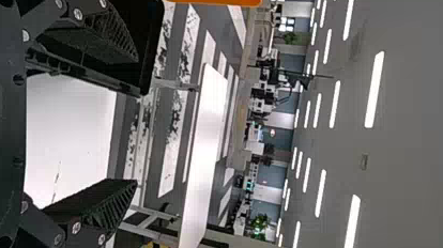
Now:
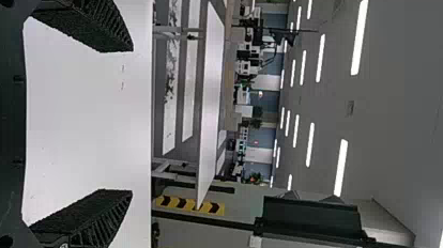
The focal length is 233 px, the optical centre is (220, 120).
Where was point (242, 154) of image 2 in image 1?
[250, 191]
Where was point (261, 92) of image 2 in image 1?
[273, 131]
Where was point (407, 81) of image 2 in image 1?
[425, 145]
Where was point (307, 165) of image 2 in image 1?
[316, 215]
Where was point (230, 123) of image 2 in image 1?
[238, 161]
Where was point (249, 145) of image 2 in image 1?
[258, 183]
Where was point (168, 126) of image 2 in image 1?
[168, 167]
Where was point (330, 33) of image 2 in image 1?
[344, 81]
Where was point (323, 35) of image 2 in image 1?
[338, 82]
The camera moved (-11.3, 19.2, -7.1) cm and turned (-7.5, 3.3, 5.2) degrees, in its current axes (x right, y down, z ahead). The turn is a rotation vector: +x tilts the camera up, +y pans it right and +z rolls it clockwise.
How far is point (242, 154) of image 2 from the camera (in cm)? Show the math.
In image 1: (250, 191)
Lens distortion: small
With the camera's turn undone = (250, 191) rotated by (7.5, -3.3, -5.2) degrees = (240, 156)
Shift in x = 240 - 242 = -2 px, too small to triangulate
Estimated depth ≈ 1242.3 cm
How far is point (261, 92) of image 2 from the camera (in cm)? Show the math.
In image 1: (273, 131)
Lens distortion: small
With the camera's turn undone = (273, 131) rotated by (7.5, -3.3, -5.2) degrees = (259, 96)
Shift in y = 96 - 92 = 4 px, too small to triangulate
Estimated depth ≈ 1216.7 cm
